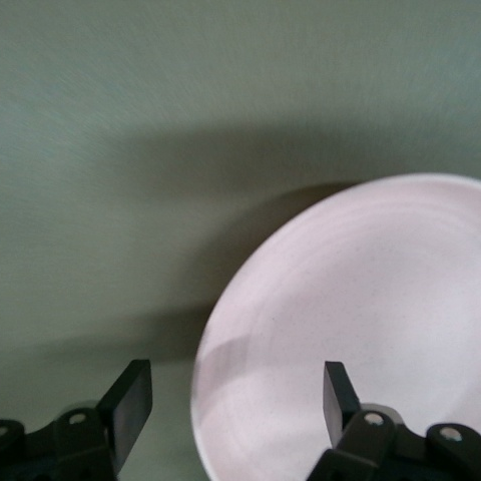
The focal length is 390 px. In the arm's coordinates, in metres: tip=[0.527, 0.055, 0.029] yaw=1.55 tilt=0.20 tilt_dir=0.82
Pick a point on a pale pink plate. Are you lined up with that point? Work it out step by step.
Pale pink plate: pixel (430, 281)
Going straight down, the gripper lands at: (232, 364)
Offset right in the picture ≈ 0.104 m
Offset up in the picture ≈ 0.032 m
Picture right, in the arm's axes = (cos(yaw), sin(yaw)) = (cos(1.55), sin(1.55)) = (0.021, 1.000)
Picture up, in the arm's axes = (-sin(yaw), cos(yaw)) = (-1.000, 0.021)
Move = offset right × picture right + offset up × picture up = 0.104 × (0.021, 1.000) + 0.032 × (-1.000, 0.021) = (-0.030, 0.105) m
Target = tip + move = (0.527, 0.055) + (-0.030, 0.105) = (0.497, 0.160) m
Distance to move = √((-0.030)² + 0.105²) = 0.109 m
Lined up (within 0.02 m)? 0.109 ≥ 0.02, so no
